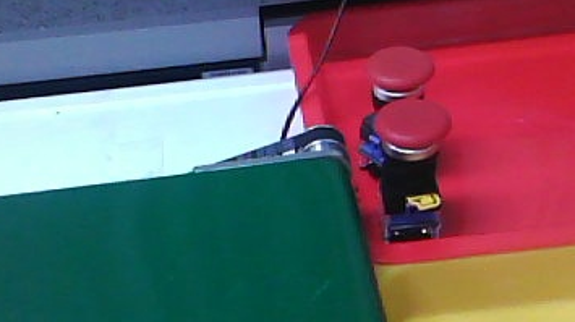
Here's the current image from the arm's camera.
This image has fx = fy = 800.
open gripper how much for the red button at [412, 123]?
3.7 centimeters
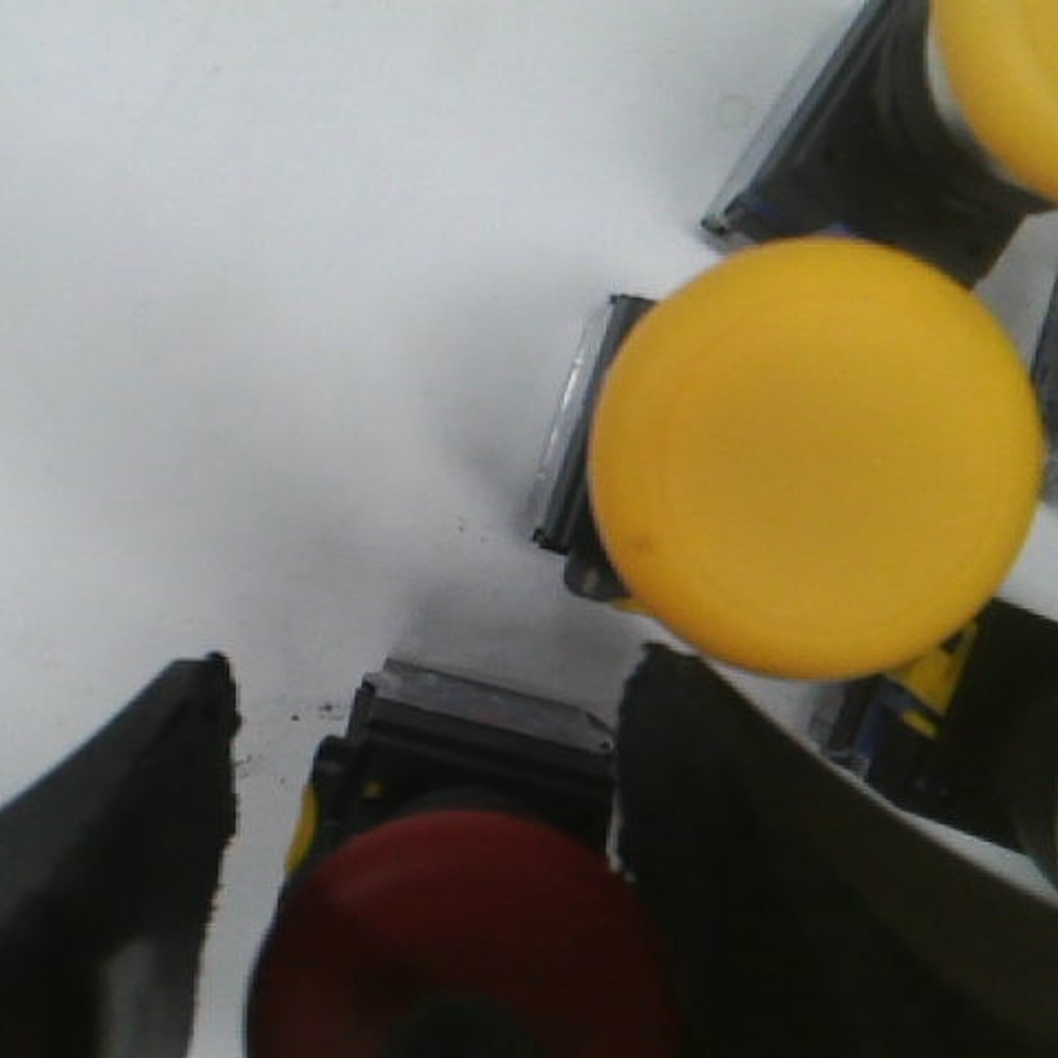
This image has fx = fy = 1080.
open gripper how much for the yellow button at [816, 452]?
3.8 centimeters
